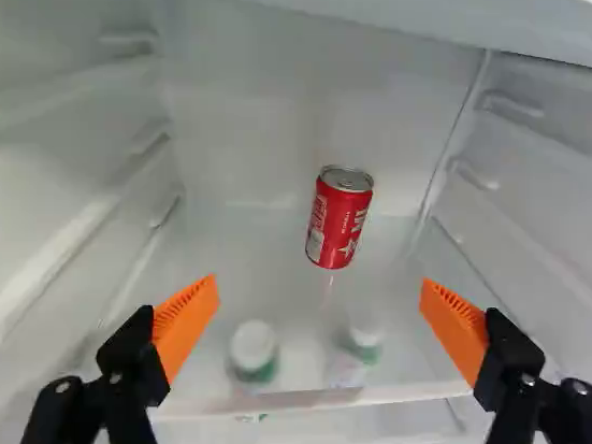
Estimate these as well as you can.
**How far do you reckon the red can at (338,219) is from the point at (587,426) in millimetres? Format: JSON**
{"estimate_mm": 201}

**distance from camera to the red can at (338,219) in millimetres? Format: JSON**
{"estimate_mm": 251}

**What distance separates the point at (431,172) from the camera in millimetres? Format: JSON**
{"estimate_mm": 378}

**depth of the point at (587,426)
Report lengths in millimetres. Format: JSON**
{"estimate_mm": 72}

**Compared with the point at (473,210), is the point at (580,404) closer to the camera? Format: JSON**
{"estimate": true}

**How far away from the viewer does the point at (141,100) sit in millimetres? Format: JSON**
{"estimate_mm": 258}

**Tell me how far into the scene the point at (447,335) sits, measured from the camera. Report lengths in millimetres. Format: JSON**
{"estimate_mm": 137}

